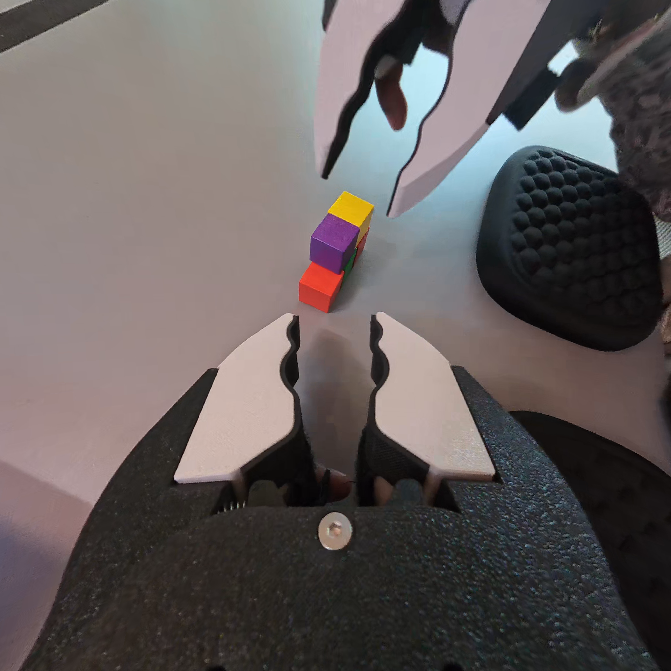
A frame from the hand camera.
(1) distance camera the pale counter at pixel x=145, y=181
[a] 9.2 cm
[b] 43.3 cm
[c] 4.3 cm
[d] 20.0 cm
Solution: [d]
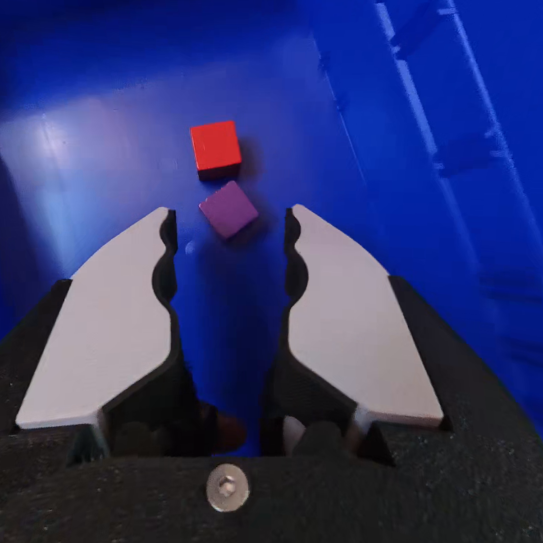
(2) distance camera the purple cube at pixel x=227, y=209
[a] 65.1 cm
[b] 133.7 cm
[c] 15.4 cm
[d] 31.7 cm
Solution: [c]
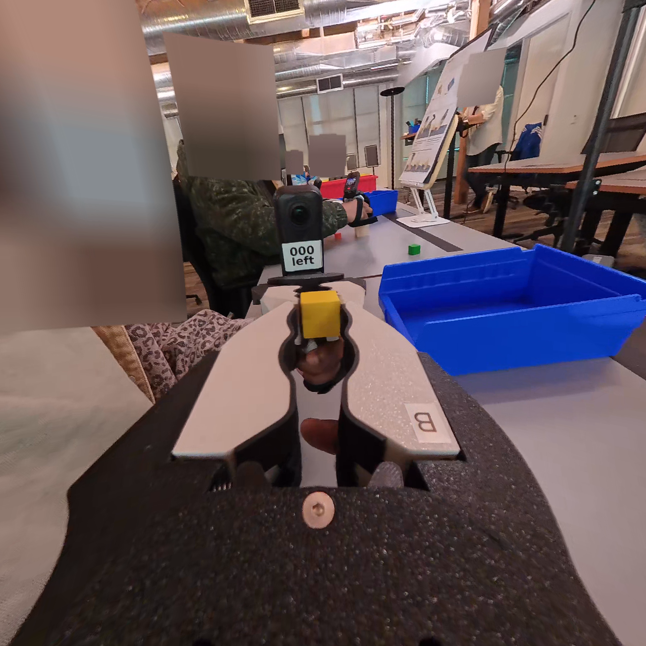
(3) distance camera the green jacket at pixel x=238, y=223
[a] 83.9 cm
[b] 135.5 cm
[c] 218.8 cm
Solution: [a]
